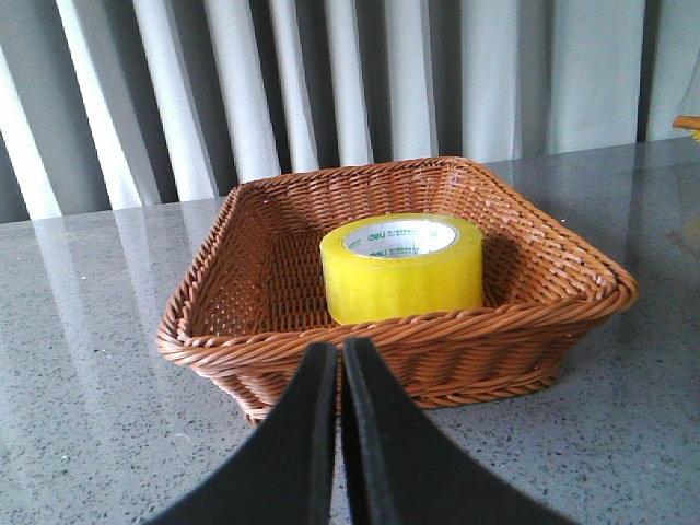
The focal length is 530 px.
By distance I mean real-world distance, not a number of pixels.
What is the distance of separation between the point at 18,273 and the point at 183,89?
1.017 feet

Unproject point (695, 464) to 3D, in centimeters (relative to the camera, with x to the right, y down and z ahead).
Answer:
(15.0, 9.8, 23.4)

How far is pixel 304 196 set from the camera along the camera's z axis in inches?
21.77

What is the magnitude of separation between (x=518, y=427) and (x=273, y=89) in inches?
23.97

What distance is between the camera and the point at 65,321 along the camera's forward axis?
0.449m

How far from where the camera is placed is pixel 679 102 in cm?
78.6

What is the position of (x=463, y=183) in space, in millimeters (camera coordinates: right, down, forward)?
(110, -54, 525)

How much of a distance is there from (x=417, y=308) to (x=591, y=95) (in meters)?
0.597

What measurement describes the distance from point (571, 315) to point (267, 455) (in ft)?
0.679

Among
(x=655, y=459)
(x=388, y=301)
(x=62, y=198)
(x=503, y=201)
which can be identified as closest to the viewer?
(x=655, y=459)

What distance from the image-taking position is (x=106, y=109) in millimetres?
717

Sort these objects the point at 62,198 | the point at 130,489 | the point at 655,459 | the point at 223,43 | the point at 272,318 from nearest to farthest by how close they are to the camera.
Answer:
the point at 655,459 → the point at 130,489 → the point at 272,318 → the point at 223,43 → the point at 62,198

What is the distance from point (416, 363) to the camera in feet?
0.879

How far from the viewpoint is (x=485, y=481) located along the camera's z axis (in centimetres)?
6.5

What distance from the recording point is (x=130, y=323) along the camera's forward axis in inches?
16.98

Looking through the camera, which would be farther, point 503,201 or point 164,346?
point 503,201

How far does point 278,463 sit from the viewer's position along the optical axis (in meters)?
0.069

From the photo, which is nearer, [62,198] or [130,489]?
[130,489]

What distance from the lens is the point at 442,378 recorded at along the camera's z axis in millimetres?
280

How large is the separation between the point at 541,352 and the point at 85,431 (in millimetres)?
254

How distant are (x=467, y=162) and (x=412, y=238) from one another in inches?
6.37

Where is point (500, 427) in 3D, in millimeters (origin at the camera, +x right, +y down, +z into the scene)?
(75, 94, 268)

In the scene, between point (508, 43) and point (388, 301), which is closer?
point (388, 301)
